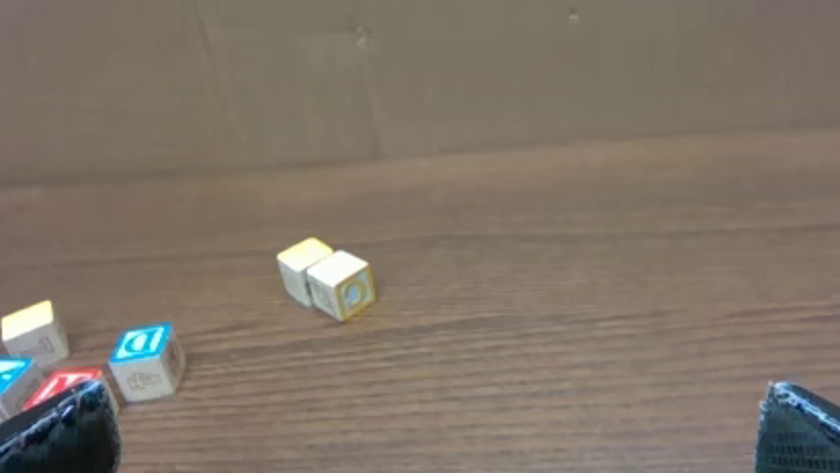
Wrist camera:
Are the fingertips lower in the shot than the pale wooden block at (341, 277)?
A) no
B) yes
B)
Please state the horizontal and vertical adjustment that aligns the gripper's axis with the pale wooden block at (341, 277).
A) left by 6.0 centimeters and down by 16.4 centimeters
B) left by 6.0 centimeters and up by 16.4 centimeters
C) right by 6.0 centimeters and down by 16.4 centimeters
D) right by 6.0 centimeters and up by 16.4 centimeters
A)
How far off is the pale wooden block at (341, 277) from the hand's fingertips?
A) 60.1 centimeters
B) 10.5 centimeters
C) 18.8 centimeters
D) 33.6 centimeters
D)
